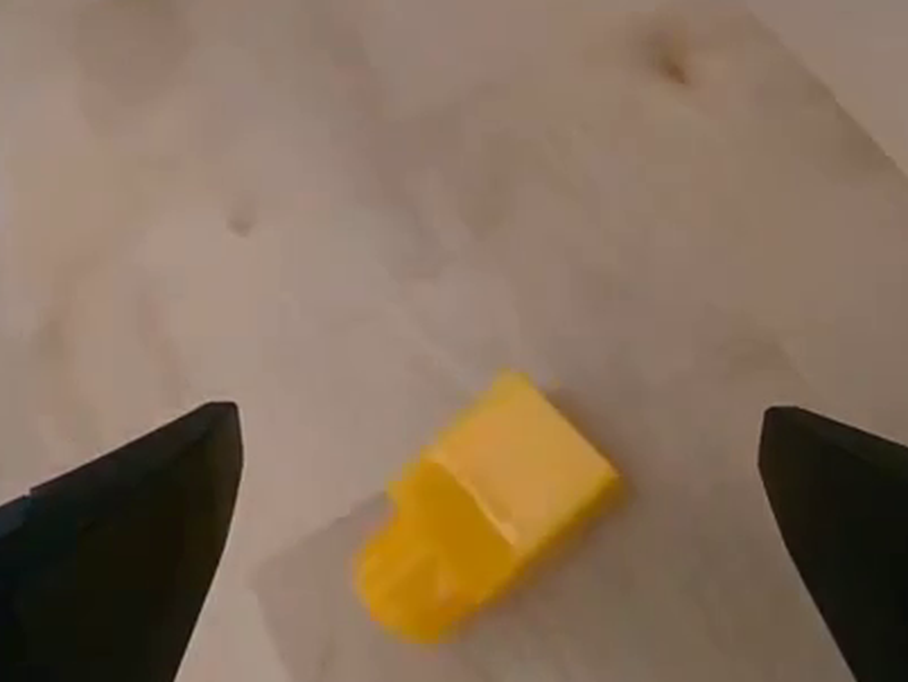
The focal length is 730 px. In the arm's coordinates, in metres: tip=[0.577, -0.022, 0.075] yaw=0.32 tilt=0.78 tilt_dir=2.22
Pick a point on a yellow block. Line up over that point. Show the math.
Yellow block: at (511, 479)
Spot straight below the gripper: (558, 483)
Error right in the image ≈ -0.009 m
Error up in the image ≈ 0.001 m
Image right, in the arm's axes = (cos(yaw), sin(yaw)) = (cos(0.32), sin(0.32)) = (0.949, 0.315)
Image up, in the arm's axes = (-sin(yaw), cos(yaw)) = (-0.315, 0.949)
Move = error right × image right + error up × image up = -0.009 × (0.949, 0.315) + 0.001 × (-0.315, 0.949) = (-0.009, -0.002) m
Goal = tip + move = (0.577, -0.022) + (-0.009, -0.002) = (0.568, -0.024) m
Distance to move = √((-0.009)² + (-0.002)²) = 0.009 m
Already lined up (within 0.02 m)? 0.009 < 0.02, so yes
